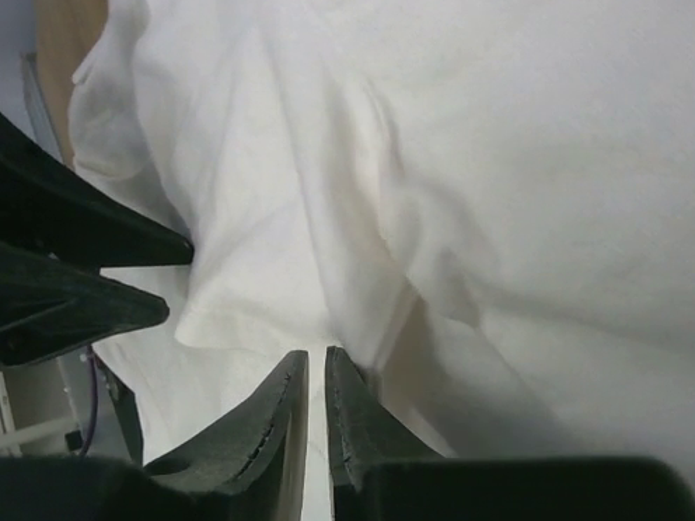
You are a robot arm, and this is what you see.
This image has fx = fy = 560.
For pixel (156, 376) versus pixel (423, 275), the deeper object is pixel (156, 376).
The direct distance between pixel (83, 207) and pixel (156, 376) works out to 158 mm.
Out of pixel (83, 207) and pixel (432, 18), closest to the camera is pixel (432, 18).
